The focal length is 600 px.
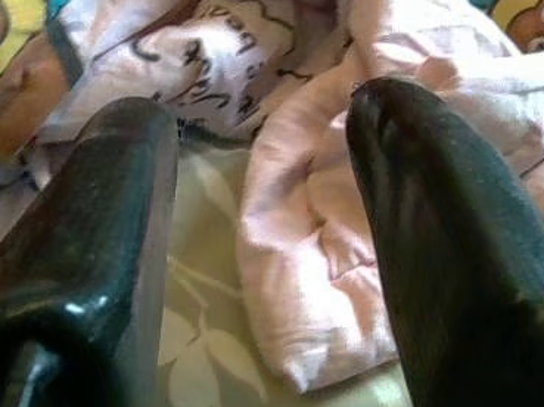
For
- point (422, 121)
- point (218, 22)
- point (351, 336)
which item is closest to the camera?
point (422, 121)

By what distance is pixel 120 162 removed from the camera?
0.225ft

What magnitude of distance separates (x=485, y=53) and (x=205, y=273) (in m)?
0.172

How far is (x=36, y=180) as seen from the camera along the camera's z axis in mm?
294

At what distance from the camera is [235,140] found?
31.5 centimetres

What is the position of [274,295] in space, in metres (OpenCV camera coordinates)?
(0.001, 0.038, 0.247)

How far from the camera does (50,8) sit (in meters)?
0.270

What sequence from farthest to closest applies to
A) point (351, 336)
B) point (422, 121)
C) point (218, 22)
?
point (218, 22)
point (351, 336)
point (422, 121)

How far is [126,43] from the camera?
0.943 feet

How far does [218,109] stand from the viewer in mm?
304

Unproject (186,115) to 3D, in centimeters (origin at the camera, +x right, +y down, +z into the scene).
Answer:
(-4.5, -4.5, 30.4)

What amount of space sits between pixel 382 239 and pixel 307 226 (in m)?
0.177

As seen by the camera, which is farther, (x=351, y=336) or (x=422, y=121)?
(x=351, y=336)

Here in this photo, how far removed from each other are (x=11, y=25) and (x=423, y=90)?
0.233 m

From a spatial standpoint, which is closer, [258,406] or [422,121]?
[422,121]

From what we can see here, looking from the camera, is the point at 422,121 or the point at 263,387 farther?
the point at 263,387

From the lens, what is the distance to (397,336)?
0.086 metres

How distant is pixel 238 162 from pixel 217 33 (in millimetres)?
67

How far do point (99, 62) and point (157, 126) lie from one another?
0.702 ft

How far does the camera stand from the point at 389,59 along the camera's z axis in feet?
0.874

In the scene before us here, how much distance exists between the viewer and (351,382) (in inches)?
9.95

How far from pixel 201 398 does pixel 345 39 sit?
19.3cm

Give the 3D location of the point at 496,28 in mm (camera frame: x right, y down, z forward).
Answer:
(114, -89, 299)
